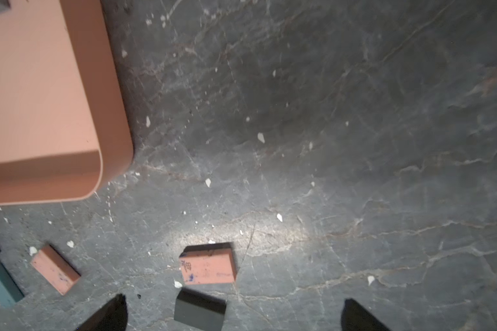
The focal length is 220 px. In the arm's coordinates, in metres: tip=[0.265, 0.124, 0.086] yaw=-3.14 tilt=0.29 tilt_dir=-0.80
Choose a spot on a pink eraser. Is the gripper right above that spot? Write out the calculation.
Pink eraser: at (208, 267)
Going straight down, the gripper lands at: (259, 227)
Error right in the picture ~ -0.040 m
Error up in the picture ~ -0.033 m
Picture right, in the arm's axes = (cos(yaw), sin(yaw)) = (cos(-3.14), sin(-3.14)) = (-1.000, -0.002)
Picture up, in the arm's axes = (-sin(yaw), cos(yaw)) = (0.002, -1.000)
Move = error right * picture right + error up * picture up = -0.040 * (-1.000, -0.002) + (-0.033) * (0.002, -1.000) = (0.040, 0.033) m
New position = tip + move = (0.265, 0.124) + (0.040, 0.033) = (0.305, 0.157) m
Distance to move = sqrt(0.040**2 + 0.033**2) = 0.052 m
Lined up (within 0.02 m)? 0.052 >= 0.02, so no
